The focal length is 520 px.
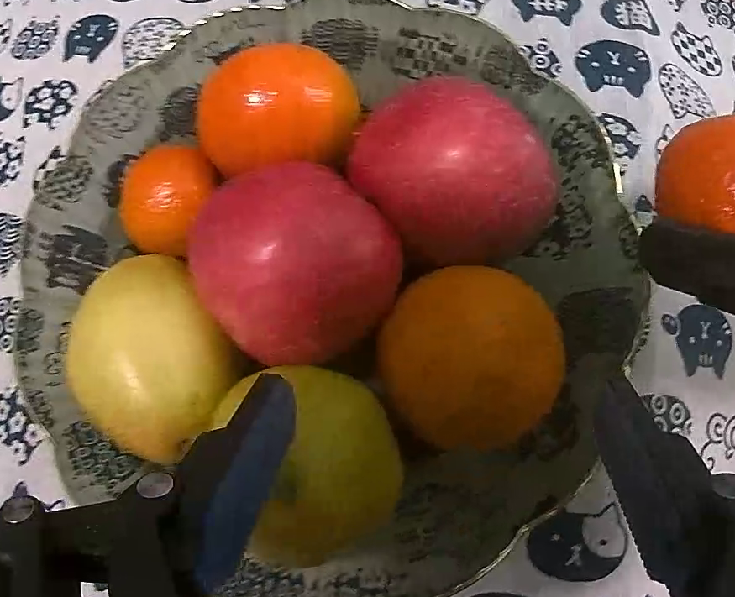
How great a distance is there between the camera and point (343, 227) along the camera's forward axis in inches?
6.15

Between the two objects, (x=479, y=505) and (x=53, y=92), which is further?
(x=53, y=92)

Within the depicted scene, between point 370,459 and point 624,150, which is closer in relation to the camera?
point 370,459

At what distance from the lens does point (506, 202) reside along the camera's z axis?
16.0 centimetres

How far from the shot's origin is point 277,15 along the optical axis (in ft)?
0.68

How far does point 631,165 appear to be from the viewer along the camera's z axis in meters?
0.21

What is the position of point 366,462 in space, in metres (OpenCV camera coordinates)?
(-0.001, 0.045, 0.136)

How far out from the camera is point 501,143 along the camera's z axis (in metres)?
0.15

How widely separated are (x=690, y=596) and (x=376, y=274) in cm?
12.5

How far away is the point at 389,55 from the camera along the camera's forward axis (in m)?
0.21

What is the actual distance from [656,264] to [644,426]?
0.169 ft

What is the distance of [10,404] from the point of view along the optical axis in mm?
207

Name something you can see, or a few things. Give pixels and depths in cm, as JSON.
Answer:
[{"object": "green bowl", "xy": [579, 151], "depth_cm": 17.7}, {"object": "green-yellow fruit", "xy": [335, 479], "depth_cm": 12.7}, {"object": "glossy orange", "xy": [276, 109], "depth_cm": 17.9}, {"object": "yellow fruit", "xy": [142, 353], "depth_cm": 15.6}, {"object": "large orange", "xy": [471, 357], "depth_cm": 14.8}]

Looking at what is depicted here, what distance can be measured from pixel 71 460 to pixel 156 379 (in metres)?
0.06

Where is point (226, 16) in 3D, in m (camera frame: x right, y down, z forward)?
(-0.069, -0.126, 0.205)

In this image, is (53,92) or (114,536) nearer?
(114,536)

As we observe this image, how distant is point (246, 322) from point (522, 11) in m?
0.22

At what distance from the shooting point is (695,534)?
63mm
